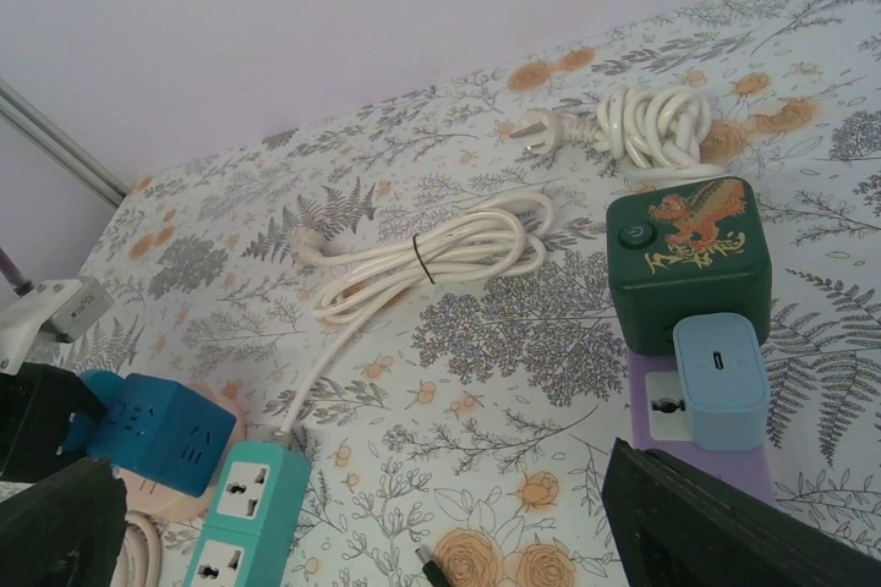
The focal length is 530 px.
If I flick the green cube at pixel x=688, y=253 sideways toward whichever left-or-right border of the image is closest, does it go left or right?
right
Sorting by position in the frame with the lowest in the image listed first, which of the green cube at pixel x=688, y=253 or the blue plastic cube socket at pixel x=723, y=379 comes first?
the blue plastic cube socket
